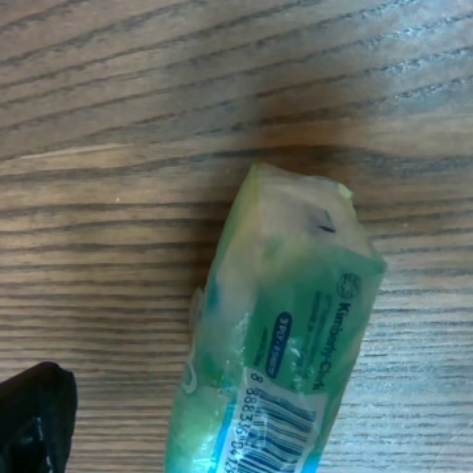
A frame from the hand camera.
Operator: If the picture were flipped upside down, would the pale green packet at pixel (297,267) be above the barcode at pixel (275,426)?
Options: yes | no
Robot: no
Operator: If a waterline drawn on the image rose steadily from its bottom edge, which of the pale green packet at pixel (297,267) or the barcode would it reach last?
Options: the pale green packet | the barcode
Robot: the pale green packet
